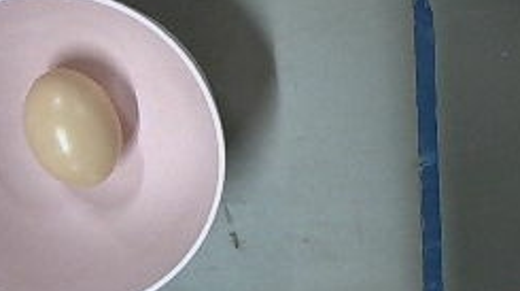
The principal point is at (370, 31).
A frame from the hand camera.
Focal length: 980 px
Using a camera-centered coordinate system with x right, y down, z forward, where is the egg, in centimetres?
(-13.9, 5.1, 46.3)
